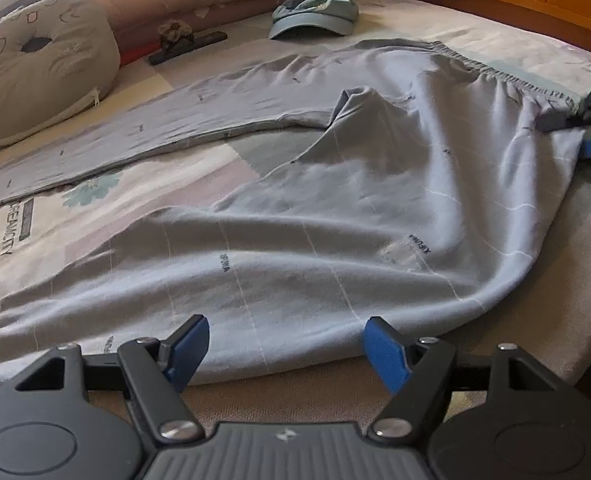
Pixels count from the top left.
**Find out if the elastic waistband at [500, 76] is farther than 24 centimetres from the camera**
Yes

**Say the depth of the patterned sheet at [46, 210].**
I'd estimate 30.6 centimetres.

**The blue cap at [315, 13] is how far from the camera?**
57.7 centimetres, roughly.

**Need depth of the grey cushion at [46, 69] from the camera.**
46.1 centimetres.

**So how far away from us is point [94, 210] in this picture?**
Its depth is about 29.1 centimetres.

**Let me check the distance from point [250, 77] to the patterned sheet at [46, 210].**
Roughly 30.2 centimetres in a straight line.

